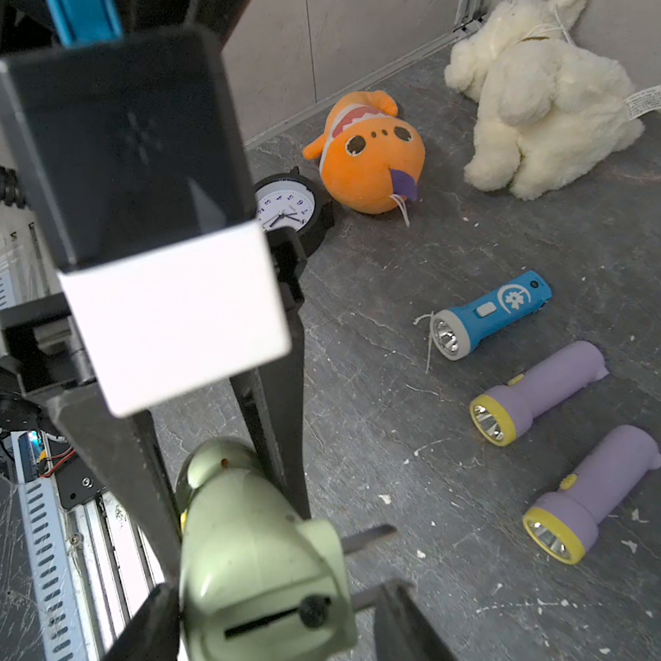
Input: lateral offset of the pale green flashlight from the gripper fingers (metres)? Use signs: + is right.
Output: -0.005
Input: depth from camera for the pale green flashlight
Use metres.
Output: 0.096
